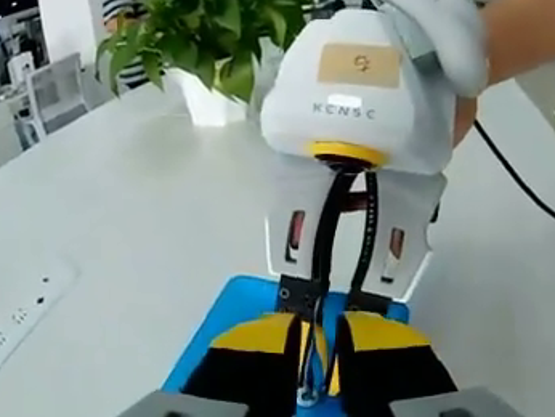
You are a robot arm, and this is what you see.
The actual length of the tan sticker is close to 0.024 meters.
